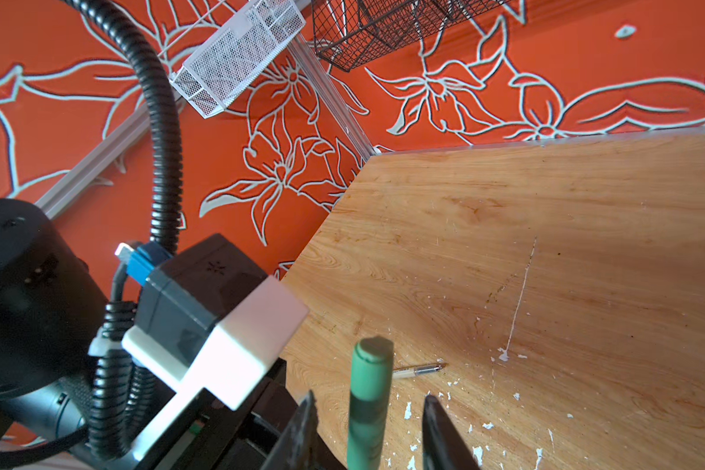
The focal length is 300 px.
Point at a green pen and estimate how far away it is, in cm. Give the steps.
Location: (365, 444)
Edges: (348, 425), (385, 427)
Size in pixels = √((385 − 348)² + (427 − 425)²) = 37 px
Real size ≈ 1.1 cm
Depth = focal length × real size ÷ size in pixels = 300 × 1.1 ÷ 37 = 8.9 cm
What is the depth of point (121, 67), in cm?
55.6
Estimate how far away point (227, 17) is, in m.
0.650
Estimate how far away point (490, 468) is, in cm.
31.1
